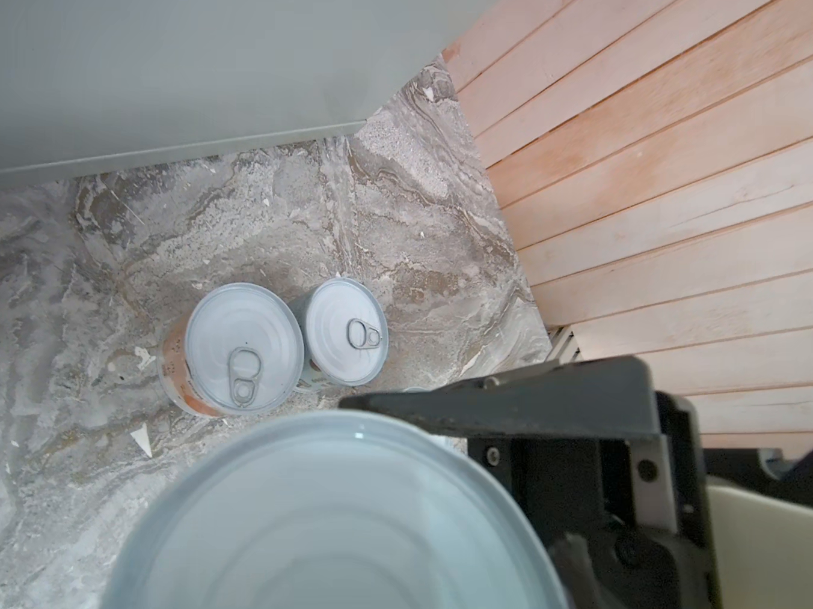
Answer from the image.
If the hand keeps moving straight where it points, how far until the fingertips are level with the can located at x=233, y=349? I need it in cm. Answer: 15.2cm
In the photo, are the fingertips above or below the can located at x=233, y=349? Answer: below
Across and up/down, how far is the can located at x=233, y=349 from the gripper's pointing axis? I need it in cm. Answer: left by 7.2cm, then down by 2.2cm
